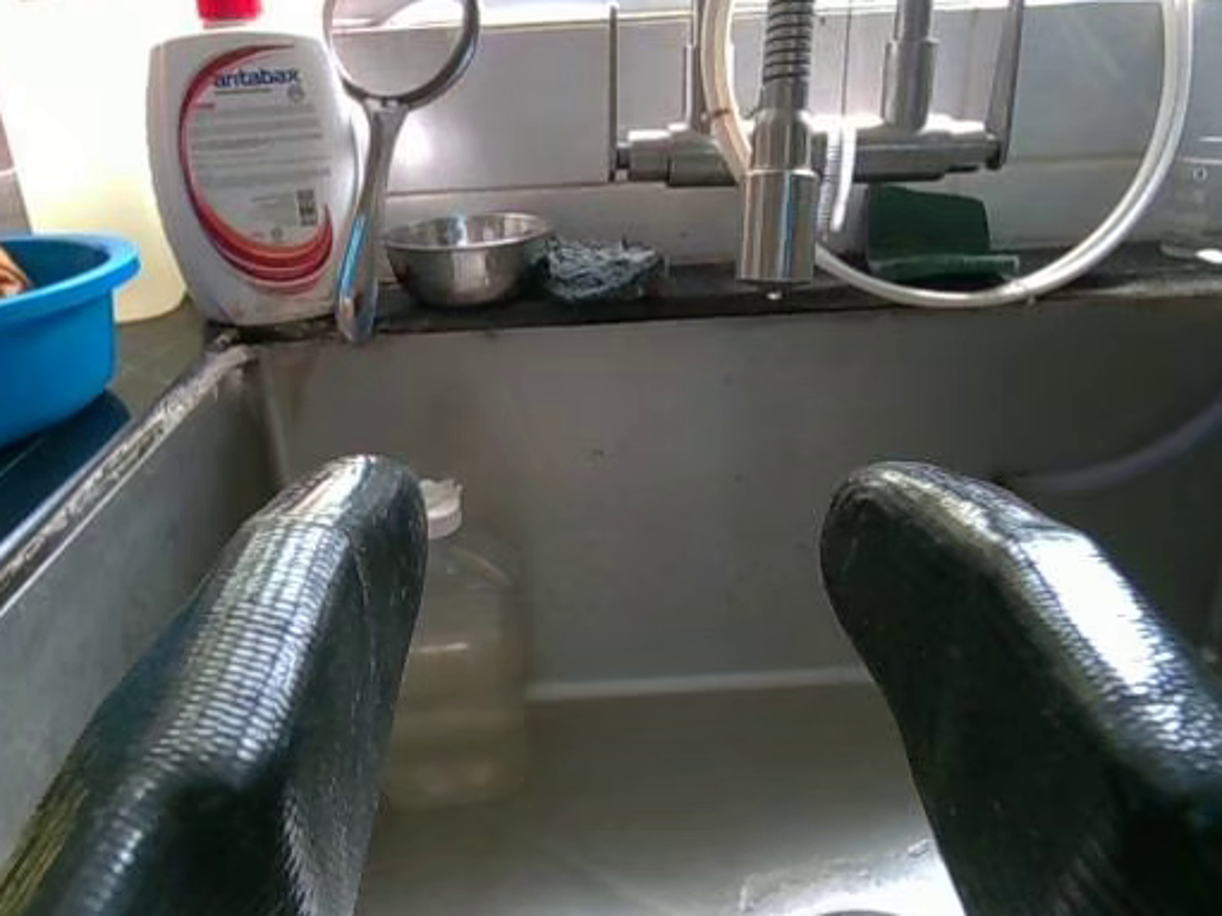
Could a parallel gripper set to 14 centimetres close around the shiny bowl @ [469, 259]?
yep
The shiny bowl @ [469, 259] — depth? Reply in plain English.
About 46.6 centimetres.
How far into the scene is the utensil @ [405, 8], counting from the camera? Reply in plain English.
It's 47.3 centimetres away.
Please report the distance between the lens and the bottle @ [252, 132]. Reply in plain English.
Approximately 43.8 centimetres.
